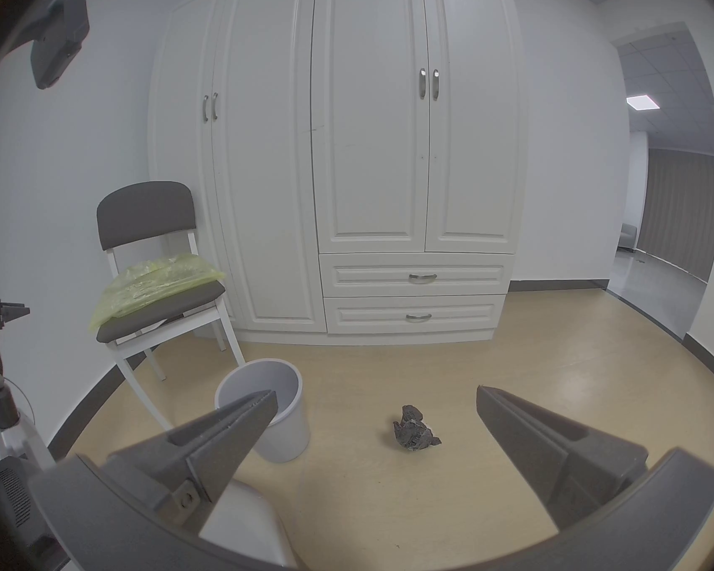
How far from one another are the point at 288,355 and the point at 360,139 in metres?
0.915

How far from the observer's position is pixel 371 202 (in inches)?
28.56

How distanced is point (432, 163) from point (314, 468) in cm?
101.2

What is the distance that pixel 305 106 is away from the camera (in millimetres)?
596

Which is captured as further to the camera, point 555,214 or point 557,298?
point 557,298

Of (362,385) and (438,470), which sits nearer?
(438,470)

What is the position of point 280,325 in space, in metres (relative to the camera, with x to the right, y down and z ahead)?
(-0.350, 0.184, 0.967)

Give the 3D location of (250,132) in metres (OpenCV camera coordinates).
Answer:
(-0.386, -0.538, 0.635)

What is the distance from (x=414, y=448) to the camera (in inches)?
18.68

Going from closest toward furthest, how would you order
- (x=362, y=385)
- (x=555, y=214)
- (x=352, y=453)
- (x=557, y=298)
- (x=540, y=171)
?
(x=352, y=453) → (x=362, y=385) → (x=540, y=171) → (x=555, y=214) → (x=557, y=298)

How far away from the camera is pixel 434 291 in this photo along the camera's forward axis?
2.787 ft

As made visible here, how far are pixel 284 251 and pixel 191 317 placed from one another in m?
0.408

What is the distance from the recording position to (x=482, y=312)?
34.53 inches

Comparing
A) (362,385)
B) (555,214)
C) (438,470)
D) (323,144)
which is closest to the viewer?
(438,470)

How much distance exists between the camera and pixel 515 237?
73.1 centimetres

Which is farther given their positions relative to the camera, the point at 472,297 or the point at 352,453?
the point at 472,297

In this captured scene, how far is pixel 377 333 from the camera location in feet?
3.111

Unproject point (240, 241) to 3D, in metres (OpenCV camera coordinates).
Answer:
(-0.467, -0.175, 0.807)

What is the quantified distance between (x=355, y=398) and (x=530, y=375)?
73.3cm

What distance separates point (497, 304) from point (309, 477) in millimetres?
958

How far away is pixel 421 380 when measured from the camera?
78.3 centimetres

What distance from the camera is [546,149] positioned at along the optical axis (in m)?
0.959

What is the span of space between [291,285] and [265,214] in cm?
29.6
